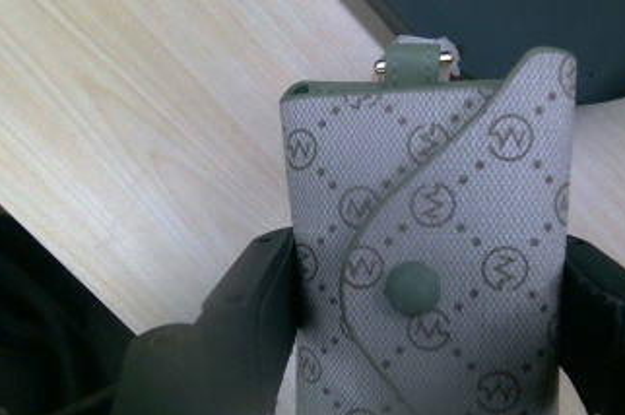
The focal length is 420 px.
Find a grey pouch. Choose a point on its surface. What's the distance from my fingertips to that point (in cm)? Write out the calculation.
Where the fingertips would meet: pixel (411, 256), depth ≈ 11.2 cm
Grey pouch: pixel (433, 282), depth ≈ 7.8 cm
Forward = object depth − fingertip depth = 7.8 − 11.2 = -3.4 cm
Right of the fingertips ≈ 0.1 cm
Down from the fingertips ≈ 0.3 cm
Distance = √(forward² + right² + down²) = √((-3.4)² + 0.1² + 0.3²) = 3.4 cm
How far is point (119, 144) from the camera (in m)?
0.186
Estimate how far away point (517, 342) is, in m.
0.080
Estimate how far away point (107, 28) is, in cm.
17.7
